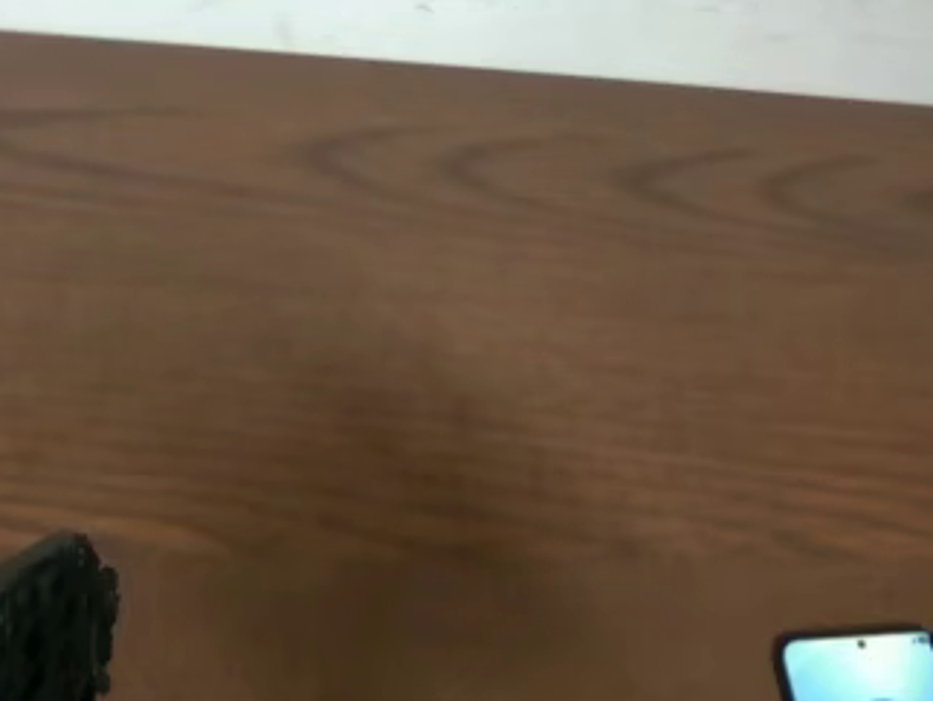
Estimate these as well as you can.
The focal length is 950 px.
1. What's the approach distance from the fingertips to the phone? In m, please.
About 0.201 m
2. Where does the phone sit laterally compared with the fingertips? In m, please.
Right by 0.135 m
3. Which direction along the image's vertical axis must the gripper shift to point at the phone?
Down
